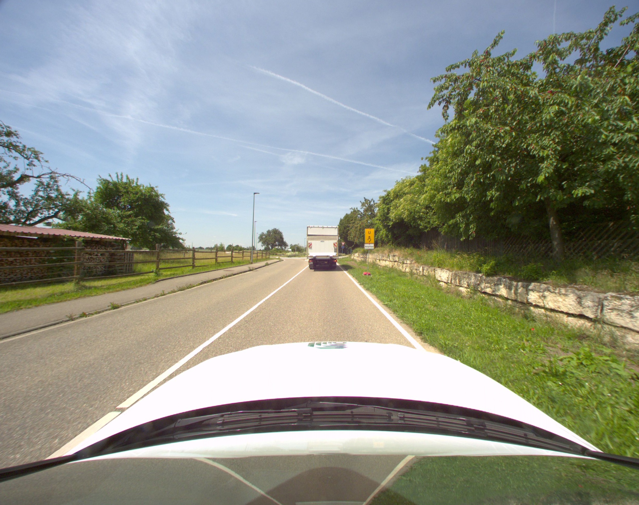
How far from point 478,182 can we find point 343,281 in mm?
7714

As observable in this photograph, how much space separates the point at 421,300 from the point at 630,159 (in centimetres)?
517

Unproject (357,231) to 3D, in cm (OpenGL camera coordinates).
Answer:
(387, 227, -2765)

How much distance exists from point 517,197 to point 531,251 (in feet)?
7.92

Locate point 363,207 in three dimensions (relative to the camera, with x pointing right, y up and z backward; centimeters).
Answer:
(510, 546, -3076)

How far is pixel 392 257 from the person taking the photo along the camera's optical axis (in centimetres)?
1773

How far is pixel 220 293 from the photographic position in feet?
29.4

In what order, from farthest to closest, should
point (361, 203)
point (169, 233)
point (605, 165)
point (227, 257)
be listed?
point (361, 203), point (169, 233), point (227, 257), point (605, 165)

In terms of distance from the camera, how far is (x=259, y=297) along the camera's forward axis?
8.25m

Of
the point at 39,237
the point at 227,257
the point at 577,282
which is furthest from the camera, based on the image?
the point at 227,257

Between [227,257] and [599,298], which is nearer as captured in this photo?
[599,298]

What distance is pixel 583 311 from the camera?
14.7 ft

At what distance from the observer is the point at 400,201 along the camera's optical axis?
16070 millimetres

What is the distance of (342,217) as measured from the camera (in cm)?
5438

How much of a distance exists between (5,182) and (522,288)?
25392 millimetres

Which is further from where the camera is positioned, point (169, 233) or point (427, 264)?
point (169, 233)

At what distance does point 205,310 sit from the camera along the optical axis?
6522 millimetres

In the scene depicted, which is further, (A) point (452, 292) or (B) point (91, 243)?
(B) point (91, 243)

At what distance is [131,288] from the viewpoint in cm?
938

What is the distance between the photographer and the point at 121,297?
309 inches

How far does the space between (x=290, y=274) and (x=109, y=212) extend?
15.5 metres

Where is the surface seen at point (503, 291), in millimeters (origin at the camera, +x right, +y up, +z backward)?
(4924, -1080, -6558)

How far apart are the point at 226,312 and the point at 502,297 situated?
7330 millimetres
